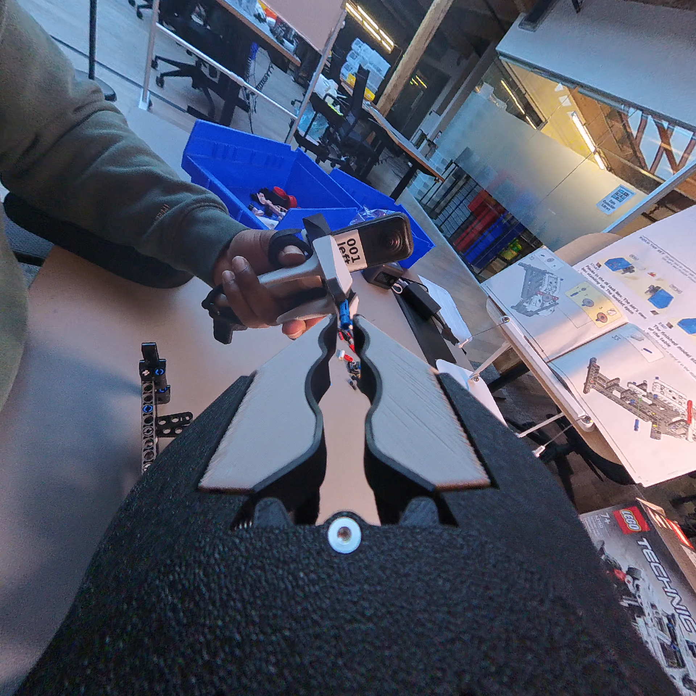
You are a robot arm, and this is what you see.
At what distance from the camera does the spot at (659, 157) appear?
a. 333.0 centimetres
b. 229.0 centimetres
a

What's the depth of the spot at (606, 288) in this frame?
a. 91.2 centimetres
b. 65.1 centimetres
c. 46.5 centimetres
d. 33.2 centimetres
c

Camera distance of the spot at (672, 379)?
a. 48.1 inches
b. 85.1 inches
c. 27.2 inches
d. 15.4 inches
d

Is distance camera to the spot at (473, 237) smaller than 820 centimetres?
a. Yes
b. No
a

